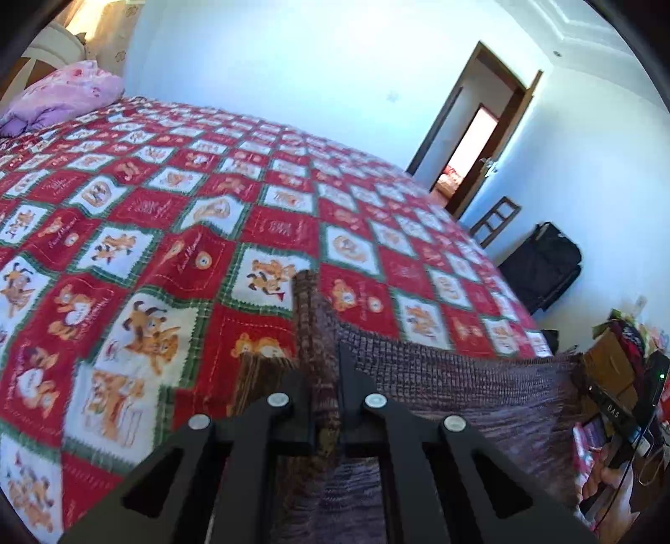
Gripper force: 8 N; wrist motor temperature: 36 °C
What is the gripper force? The gripper force is 8 N.
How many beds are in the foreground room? One
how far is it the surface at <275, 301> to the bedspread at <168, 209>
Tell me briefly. 7.6 inches
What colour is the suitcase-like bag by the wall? Black
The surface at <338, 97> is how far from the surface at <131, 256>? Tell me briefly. Estimated: 77.0 inches.
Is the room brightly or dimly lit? Brightly lit
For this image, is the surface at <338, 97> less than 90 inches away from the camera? Yes
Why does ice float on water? Ice floats because it is less dense than liquid water.
